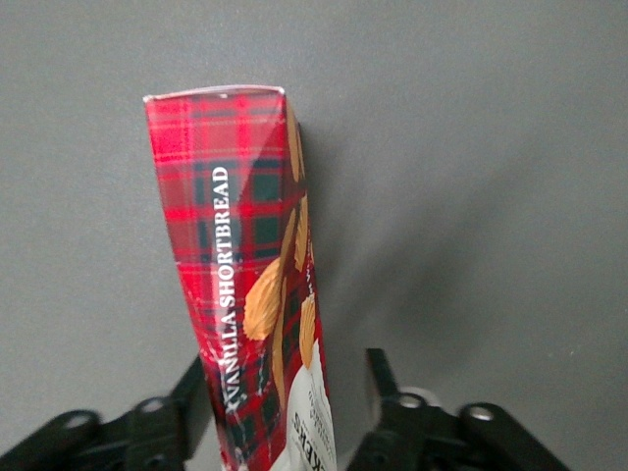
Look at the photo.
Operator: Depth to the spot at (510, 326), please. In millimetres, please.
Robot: 237 mm.
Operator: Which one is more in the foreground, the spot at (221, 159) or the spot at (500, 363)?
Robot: The spot at (221, 159).
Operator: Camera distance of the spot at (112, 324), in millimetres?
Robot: 224 mm.
